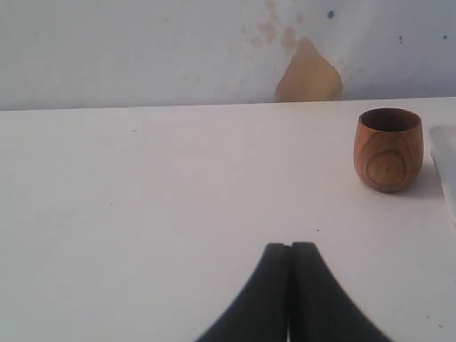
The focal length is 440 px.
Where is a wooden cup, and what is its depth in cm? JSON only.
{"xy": [388, 146], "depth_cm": 45.2}
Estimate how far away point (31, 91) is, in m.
0.760
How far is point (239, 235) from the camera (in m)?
0.424
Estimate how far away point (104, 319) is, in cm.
34.1
